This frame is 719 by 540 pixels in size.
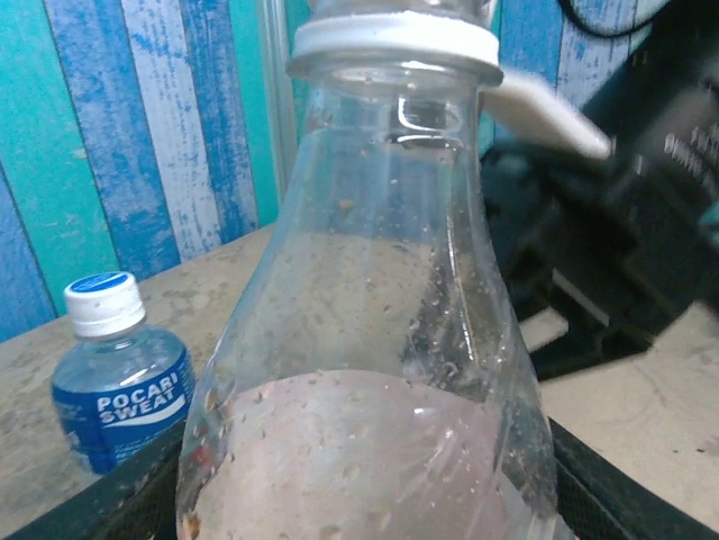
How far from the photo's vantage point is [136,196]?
61.1cm

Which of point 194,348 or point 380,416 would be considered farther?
point 194,348

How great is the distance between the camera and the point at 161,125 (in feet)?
2.07

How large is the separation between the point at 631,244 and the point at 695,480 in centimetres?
25.1

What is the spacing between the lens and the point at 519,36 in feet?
1.96

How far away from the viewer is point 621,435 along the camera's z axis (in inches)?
12.30

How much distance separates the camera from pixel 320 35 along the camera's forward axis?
67 mm

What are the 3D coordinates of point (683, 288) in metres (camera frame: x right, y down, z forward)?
(0.091, 0.005, 0.123)

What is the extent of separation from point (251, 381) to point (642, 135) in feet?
0.45

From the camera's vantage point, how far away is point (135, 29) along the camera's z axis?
0.58 meters

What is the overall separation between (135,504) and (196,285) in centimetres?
56.6

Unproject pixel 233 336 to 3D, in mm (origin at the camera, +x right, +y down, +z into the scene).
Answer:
(-23, 12, 77)

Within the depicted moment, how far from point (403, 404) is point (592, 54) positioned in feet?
2.15

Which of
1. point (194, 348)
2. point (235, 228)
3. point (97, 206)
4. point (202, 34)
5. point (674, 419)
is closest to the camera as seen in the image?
point (674, 419)

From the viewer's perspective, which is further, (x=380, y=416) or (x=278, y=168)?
(x=278, y=168)

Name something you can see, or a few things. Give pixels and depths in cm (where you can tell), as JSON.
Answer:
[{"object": "blue-label bottle", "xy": [117, 394], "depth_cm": 19.4}, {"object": "clear bottle", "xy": [371, 371]}, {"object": "blue cap", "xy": [103, 303], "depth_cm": 19.6}, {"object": "white collar", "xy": [393, 39], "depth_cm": 6.6}]

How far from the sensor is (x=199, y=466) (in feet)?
0.22

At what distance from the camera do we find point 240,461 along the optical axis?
0.209 ft
